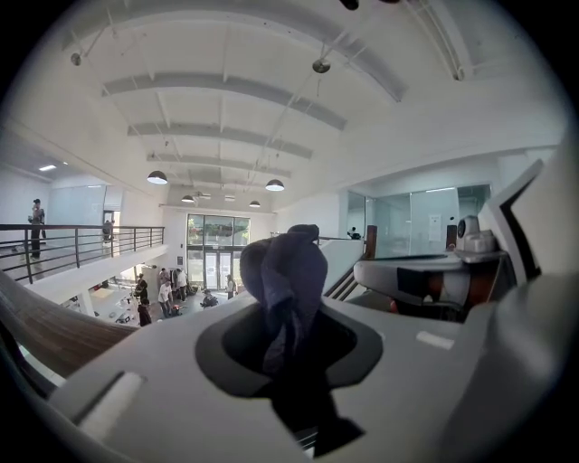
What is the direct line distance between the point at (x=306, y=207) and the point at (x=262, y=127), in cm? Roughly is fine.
Roughly 220 cm.
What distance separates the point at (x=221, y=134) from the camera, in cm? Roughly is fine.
I'd estimate 228 cm.
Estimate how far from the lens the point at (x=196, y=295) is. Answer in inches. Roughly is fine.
About 184 in from the camera.
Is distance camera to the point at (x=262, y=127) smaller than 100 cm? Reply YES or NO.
NO.
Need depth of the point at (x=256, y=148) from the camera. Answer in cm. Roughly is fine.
Looks like 296 cm.
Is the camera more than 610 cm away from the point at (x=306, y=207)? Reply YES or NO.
NO.
